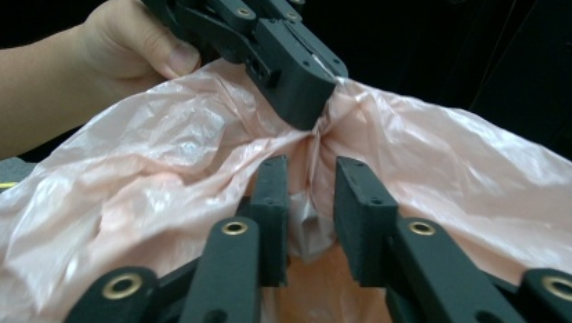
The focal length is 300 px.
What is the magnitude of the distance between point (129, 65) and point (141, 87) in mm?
22

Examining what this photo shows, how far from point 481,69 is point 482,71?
0.01 m

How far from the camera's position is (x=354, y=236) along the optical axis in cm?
7.8

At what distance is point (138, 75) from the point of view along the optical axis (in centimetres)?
18.4

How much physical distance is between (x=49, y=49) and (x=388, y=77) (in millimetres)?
1609

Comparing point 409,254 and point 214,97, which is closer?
point 409,254

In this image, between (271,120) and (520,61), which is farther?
(520,61)

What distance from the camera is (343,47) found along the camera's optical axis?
1397mm

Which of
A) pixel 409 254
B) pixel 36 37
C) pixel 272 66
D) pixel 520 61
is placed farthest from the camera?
pixel 520 61

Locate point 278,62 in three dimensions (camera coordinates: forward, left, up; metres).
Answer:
(0.103, 0.003, 0.034)

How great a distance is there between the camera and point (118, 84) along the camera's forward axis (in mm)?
197

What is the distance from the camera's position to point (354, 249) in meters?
0.08

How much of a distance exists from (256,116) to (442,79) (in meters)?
1.65

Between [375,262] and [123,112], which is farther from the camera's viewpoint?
[123,112]

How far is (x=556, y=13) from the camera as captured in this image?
4.048 ft

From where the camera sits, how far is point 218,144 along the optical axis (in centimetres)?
11.5

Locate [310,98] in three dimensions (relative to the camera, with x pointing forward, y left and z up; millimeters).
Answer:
(105, -8, 22)

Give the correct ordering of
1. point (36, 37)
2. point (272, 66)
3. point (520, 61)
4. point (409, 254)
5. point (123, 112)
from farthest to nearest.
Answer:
point (520, 61)
point (36, 37)
point (123, 112)
point (272, 66)
point (409, 254)

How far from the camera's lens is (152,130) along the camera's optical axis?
0.403 ft

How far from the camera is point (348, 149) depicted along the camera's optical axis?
111 millimetres

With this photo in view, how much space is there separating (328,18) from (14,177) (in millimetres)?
1559

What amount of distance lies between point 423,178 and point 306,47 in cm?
6.8

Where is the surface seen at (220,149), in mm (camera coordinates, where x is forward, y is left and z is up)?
(115, 25, 5)
